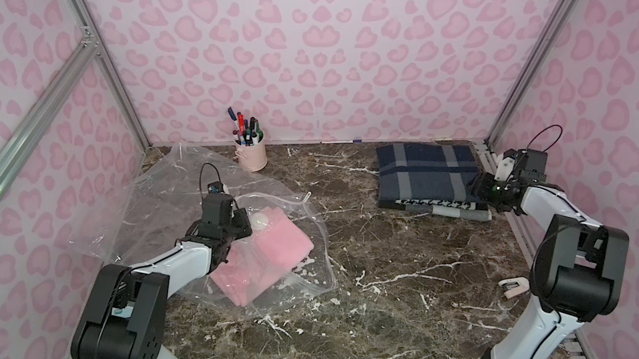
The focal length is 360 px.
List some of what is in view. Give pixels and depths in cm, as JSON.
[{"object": "navy blue plaid blanket", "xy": [441, 171], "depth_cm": 103.7}, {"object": "clear plastic vacuum bag", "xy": [283, 257], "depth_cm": 95.7}, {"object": "grey black checked blanket", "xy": [479, 215], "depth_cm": 101.0}, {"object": "houndstooth black white blanket", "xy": [458, 204], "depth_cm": 101.2}, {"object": "blue capped pen", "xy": [230, 110], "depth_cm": 108.8}, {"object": "pink fleece blanket", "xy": [276, 245], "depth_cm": 97.3}]
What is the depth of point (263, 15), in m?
0.944
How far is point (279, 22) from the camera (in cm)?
96.1
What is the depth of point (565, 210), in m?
0.588
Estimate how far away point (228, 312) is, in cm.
87.5
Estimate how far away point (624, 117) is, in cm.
77.4
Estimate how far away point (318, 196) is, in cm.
109.4
